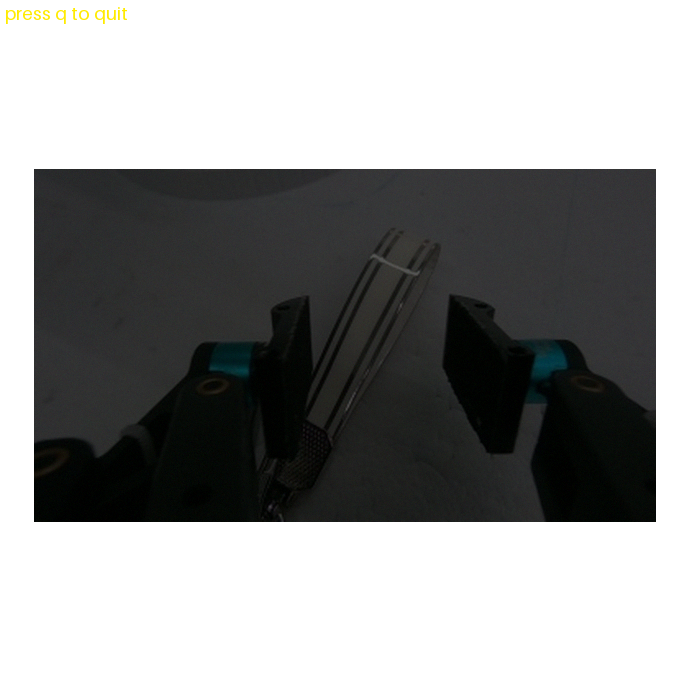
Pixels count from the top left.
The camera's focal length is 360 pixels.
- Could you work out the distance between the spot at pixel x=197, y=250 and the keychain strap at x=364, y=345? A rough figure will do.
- approx 0.09 m
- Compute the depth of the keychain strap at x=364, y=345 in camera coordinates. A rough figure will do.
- It's roughly 0.10 m from the lens.
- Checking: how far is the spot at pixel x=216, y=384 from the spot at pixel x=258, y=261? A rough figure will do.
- They're about 0.08 m apart.
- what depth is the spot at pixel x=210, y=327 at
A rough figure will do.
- The depth is 0.13 m.
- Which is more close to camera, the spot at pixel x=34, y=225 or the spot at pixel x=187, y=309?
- Looks like the spot at pixel x=187, y=309.
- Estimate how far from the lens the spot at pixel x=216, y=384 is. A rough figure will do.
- Roughly 0.07 m.
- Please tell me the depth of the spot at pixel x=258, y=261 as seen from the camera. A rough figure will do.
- About 0.14 m from the camera.
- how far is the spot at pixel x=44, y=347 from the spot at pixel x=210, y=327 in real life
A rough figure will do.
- The distance is about 0.06 m.
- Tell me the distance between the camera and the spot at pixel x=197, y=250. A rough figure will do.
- Roughly 0.14 m from the viewpoint.
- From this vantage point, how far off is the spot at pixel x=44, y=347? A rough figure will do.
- About 0.13 m from the camera.
